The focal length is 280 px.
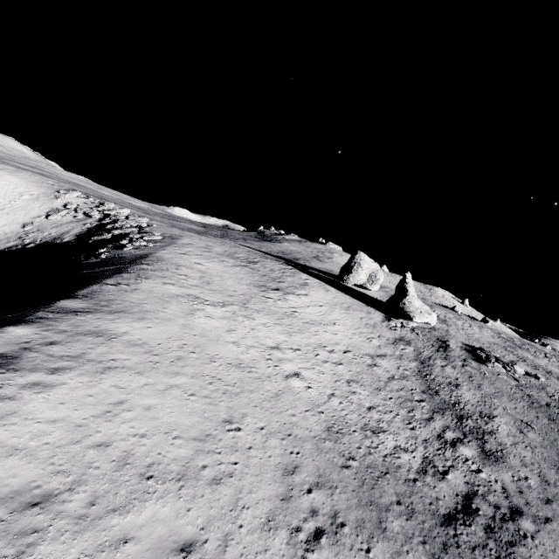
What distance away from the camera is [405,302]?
38500 millimetres

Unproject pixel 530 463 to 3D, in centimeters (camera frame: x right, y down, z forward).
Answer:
(1687, 1235, 1878)

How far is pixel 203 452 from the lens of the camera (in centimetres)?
1130

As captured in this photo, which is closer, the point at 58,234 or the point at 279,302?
the point at 279,302

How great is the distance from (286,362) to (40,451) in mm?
14854

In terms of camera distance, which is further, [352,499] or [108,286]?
[108,286]

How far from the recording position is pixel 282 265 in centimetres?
4928

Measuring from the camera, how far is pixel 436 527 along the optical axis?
1240 cm

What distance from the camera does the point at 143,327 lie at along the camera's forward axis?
56.8 ft

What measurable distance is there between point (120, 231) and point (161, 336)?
26593 mm

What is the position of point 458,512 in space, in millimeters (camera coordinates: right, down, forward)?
(8795, 11406, 13695)

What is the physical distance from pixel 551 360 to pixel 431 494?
41.5 m

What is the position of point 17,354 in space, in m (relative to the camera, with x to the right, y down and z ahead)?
(-11.03, 3.14, 11.75)

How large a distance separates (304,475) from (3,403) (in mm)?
11786

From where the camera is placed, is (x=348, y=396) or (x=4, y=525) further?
(x=348, y=396)

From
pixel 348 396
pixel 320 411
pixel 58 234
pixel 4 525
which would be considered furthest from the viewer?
pixel 58 234

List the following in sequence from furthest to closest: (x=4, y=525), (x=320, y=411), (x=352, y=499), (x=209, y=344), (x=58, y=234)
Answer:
(x=58, y=234) > (x=209, y=344) > (x=320, y=411) > (x=352, y=499) > (x=4, y=525)

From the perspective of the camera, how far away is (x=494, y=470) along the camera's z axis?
57.1ft

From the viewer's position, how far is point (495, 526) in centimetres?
1351

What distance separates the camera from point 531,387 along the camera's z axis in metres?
28.8

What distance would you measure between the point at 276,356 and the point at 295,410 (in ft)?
17.1

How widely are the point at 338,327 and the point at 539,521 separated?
19.2 metres

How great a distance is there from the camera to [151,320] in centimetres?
1842
